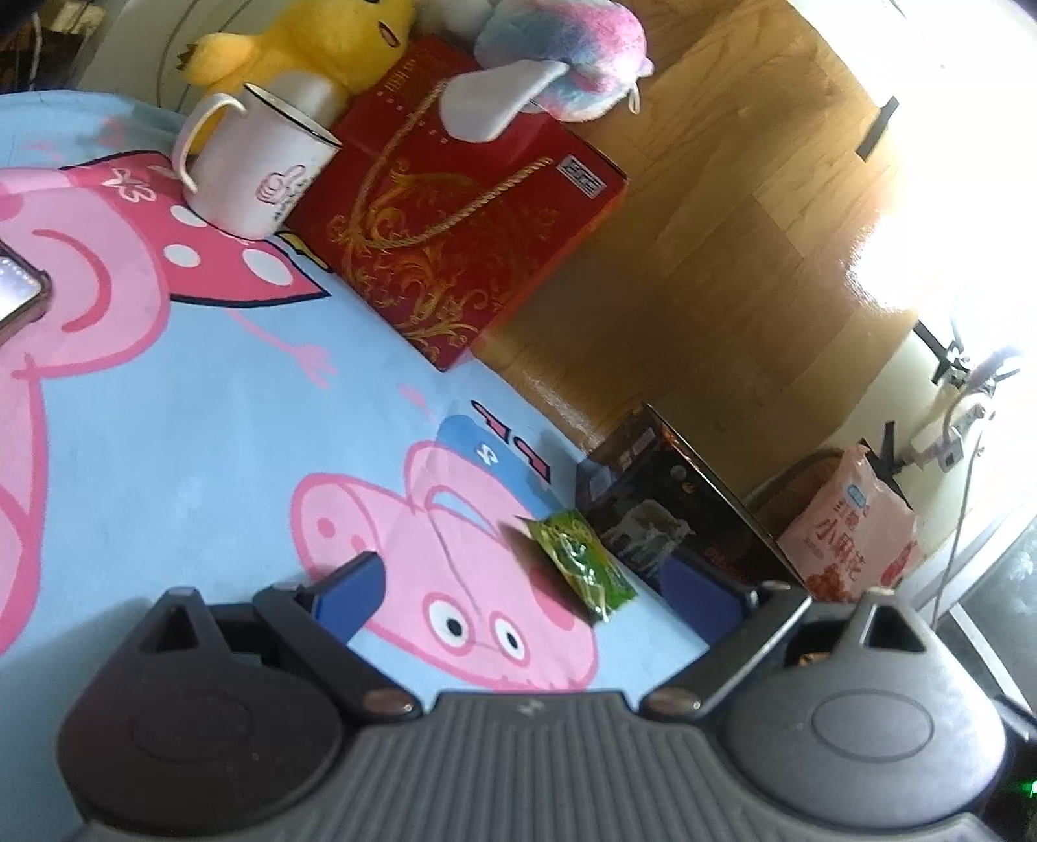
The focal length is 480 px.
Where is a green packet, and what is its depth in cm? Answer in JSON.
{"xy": [579, 563], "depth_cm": 24.6}
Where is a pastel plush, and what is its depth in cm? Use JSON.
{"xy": [557, 51], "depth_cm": 24.1}
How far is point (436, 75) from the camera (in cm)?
27.3
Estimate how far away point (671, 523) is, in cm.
31.1
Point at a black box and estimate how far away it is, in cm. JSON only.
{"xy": [674, 511], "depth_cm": 30.9}
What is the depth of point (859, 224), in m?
0.390
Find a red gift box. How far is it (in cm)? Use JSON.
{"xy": [467, 234], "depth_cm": 31.1}
